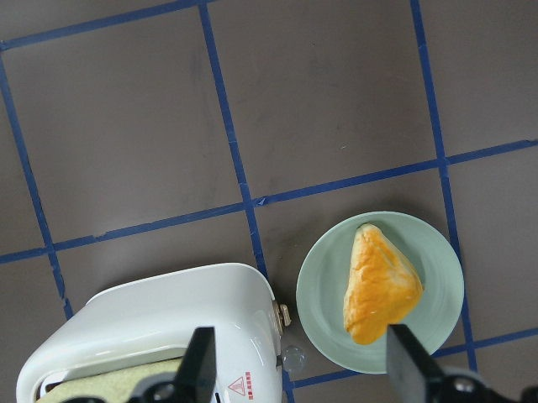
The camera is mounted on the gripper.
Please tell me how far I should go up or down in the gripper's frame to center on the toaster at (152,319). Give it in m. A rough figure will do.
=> It's 0.06 m down in the gripper's frame.
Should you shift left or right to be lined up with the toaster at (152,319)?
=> Left, that's it.
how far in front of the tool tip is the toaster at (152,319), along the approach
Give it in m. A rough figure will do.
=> Roughly 0.17 m.
